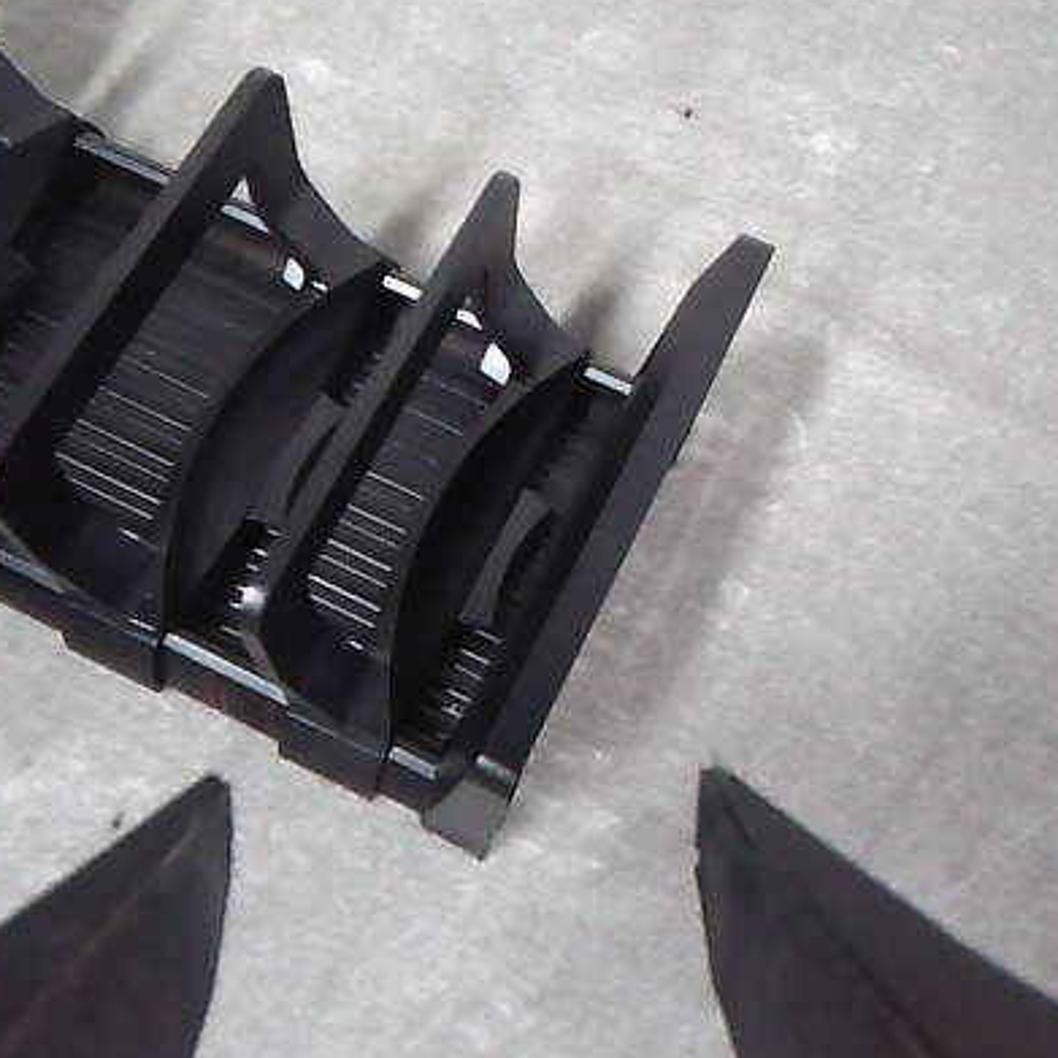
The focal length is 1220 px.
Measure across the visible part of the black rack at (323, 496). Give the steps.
Physical size ≈ 12.6 cm
Opposite edges: (9, 598), (263, 72)
Size in the image = √((263 − 9)² + (598 − 72)²) = 584 px
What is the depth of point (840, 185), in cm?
33.8
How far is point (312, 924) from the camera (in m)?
0.26
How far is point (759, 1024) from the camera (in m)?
0.10
